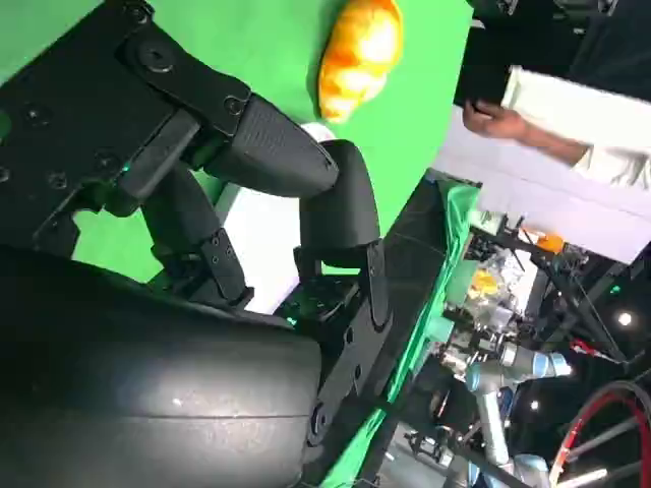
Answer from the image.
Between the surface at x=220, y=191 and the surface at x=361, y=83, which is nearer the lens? The surface at x=220, y=191.
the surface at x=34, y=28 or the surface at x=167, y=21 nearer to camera The surface at x=34, y=28.
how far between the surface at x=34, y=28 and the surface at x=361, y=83 20.3 cm.
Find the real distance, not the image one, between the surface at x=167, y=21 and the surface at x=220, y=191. 10.0 cm.
